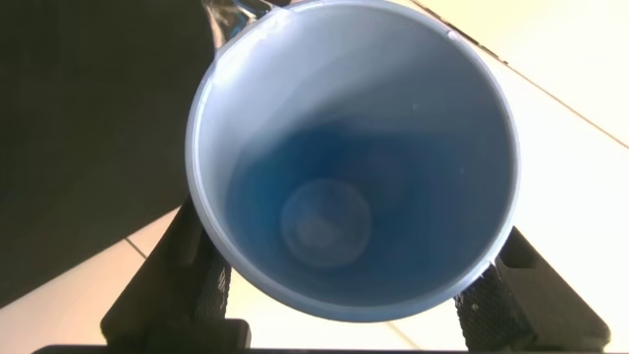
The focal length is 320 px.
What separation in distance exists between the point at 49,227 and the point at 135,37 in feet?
0.690

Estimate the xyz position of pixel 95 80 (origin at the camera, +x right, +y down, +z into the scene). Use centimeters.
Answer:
(-17.0, -7.9, 24.8)

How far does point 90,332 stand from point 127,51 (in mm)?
337

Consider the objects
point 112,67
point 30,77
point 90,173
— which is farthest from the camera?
point 90,173

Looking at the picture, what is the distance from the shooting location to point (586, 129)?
33.9 centimetres

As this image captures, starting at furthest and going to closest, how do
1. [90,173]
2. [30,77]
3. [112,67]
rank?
[90,173]
[112,67]
[30,77]

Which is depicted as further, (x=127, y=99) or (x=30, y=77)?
(x=127, y=99)

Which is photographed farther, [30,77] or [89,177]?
[89,177]

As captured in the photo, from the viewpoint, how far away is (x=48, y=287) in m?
0.385

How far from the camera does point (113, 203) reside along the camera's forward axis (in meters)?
0.373

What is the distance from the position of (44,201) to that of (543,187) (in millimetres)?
496

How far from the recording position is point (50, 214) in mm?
305

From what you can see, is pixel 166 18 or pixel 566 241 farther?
pixel 566 241

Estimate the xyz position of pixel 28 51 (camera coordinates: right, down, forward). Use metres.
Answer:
(-0.177, -0.081, 0.198)

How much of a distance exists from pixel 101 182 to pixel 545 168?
1.556 ft

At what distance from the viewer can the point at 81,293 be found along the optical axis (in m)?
0.396

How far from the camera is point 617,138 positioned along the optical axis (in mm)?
337

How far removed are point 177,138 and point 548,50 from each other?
0.439 meters

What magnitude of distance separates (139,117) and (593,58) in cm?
47.7

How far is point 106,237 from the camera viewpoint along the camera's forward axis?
0.410 m

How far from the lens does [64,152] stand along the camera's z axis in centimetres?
27.0

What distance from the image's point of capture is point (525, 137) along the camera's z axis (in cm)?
34.6

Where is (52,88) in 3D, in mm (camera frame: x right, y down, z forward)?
(-184, -66, 224)
